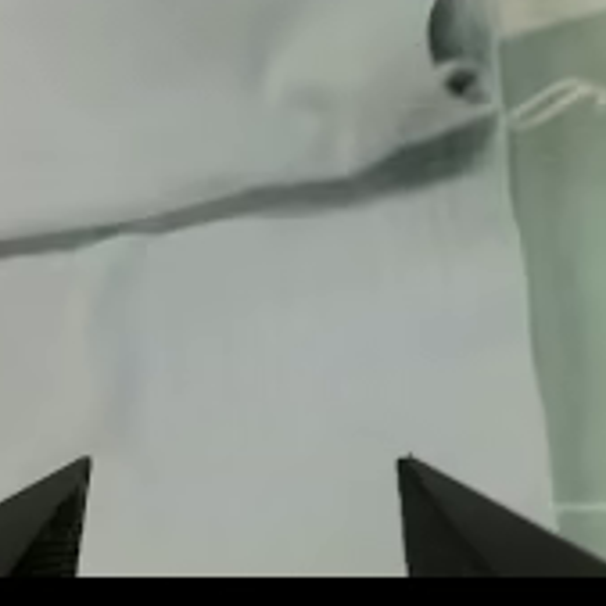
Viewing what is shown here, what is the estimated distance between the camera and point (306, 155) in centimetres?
25.3

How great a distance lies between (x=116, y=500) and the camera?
0.34m

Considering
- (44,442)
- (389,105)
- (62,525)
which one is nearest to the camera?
(62,525)

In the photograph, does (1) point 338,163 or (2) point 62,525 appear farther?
(1) point 338,163

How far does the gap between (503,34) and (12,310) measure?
0.721ft

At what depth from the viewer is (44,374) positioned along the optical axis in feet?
1.10

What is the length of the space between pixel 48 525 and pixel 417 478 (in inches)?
3.13

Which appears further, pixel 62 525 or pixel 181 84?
pixel 181 84

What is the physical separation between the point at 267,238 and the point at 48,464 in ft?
0.52

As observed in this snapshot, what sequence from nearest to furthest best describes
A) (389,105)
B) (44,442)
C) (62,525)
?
(62,525), (389,105), (44,442)

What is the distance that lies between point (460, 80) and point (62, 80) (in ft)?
0.48

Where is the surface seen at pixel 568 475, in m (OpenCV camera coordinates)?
(0.076, 0.050, 0.243)

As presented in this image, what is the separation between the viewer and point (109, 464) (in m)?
0.33

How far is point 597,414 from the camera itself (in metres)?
0.23

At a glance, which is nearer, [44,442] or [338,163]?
[338,163]

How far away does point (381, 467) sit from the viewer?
0.896 ft

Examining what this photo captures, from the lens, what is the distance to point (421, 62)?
22.8 cm

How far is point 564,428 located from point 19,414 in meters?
0.23

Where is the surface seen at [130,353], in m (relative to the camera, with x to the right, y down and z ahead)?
(-0.066, 0.019, 0.313)

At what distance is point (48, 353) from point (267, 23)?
164 millimetres

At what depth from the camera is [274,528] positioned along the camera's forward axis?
0.996 feet

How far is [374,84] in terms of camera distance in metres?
0.24

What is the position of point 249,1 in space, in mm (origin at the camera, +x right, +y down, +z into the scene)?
(-16, -90, 247)
